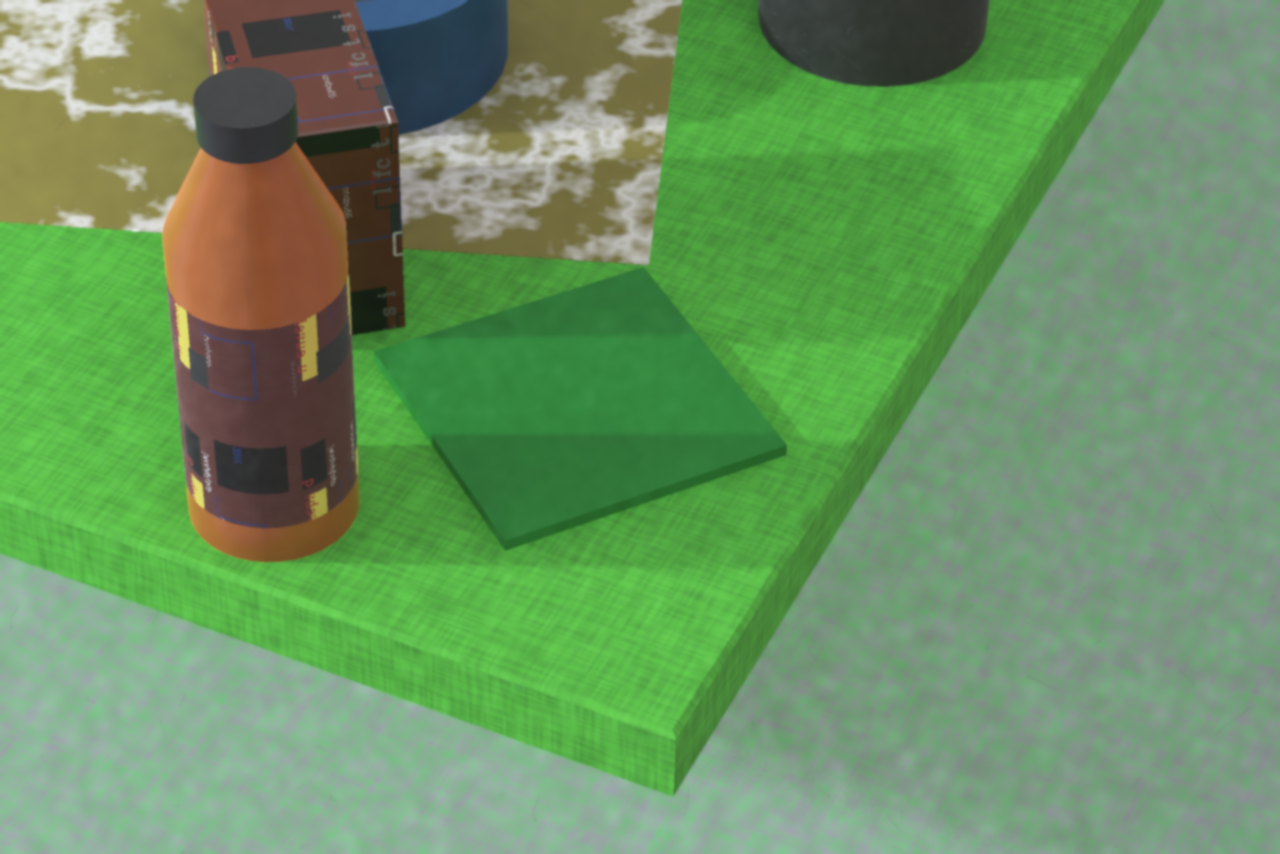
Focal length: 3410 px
I want to know how far the bottle at (261, 329) is from the tile at (577, 407). Round it. Spell it out. Fifteen centimetres.
Give the 3D distance separating pixel (223, 101) and pixel (87, 511). Round it. Spell it out. Seventeen centimetres.
What distance separates pixel (1131, 427) from the camera? Round it. Spell it out. Two hundred five centimetres.
For this image, determine the depth of the bottle at (261, 329). Round it. Spell it out. One hundred two centimetres.
